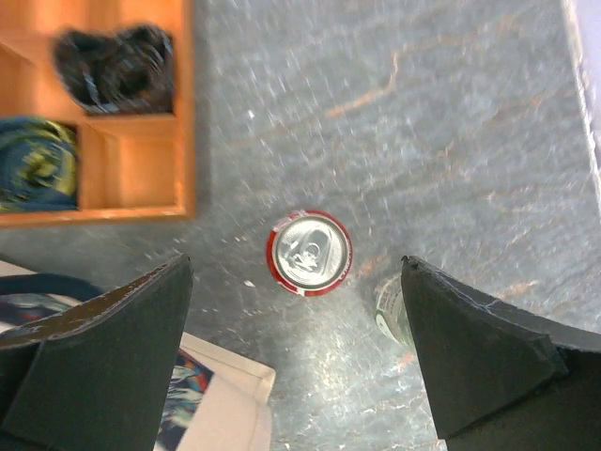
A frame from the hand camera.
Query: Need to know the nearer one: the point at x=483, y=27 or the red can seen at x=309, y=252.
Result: red can seen at x=309, y=252
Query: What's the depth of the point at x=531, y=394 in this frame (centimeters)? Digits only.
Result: 6.8
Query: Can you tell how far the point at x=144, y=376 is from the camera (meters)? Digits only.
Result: 0.103
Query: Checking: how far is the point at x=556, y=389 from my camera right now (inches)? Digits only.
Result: 2.4
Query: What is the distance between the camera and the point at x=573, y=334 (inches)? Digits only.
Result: 3.0
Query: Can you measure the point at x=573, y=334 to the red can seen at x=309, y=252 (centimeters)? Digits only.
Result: 19.1
